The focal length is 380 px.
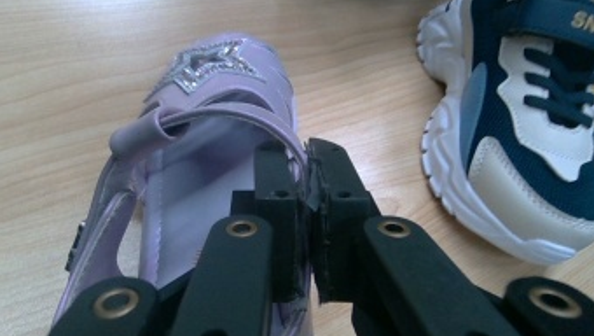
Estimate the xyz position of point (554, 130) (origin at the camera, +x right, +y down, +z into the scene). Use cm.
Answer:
(13.3, -1.9, 20.5)

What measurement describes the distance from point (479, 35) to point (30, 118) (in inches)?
9.97

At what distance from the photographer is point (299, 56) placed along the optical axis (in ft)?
0.848

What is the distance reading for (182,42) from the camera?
0.230 meters

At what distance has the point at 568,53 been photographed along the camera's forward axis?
0.209 meters

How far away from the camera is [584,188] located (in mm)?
197

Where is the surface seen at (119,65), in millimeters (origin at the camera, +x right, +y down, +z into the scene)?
(-98, -57, 204)

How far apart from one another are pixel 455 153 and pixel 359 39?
122mm

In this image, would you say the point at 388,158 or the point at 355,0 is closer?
the point at 388,158

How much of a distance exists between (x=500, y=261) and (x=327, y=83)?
0.485ft

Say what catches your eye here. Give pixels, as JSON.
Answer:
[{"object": "sandal", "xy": [207, 98]}]

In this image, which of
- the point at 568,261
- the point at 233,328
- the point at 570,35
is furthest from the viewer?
the point at 568,261

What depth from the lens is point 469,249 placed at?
21.6cm

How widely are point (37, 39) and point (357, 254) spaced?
0.210m

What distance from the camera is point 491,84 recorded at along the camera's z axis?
21.7 cm

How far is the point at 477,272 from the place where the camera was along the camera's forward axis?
0.686ft

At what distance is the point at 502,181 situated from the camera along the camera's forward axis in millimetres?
194

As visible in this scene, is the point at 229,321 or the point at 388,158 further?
the point at 388,158
